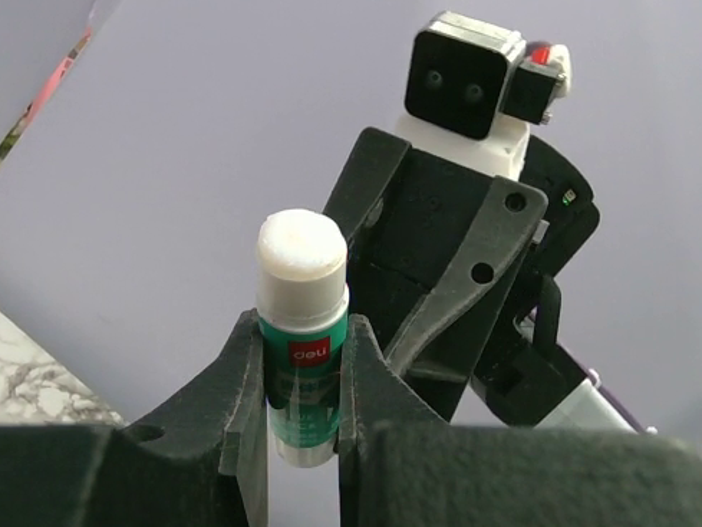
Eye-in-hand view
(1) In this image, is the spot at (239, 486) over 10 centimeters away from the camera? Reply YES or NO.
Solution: NO
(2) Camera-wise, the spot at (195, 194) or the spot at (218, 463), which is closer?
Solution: spot at (218, 463)
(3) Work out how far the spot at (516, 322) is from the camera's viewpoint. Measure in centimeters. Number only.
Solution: 32.0
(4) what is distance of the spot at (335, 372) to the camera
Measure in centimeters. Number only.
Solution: 12.8
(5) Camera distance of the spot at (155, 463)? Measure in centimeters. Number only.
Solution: 4.3
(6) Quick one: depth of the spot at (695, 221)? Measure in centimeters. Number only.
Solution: 73.6
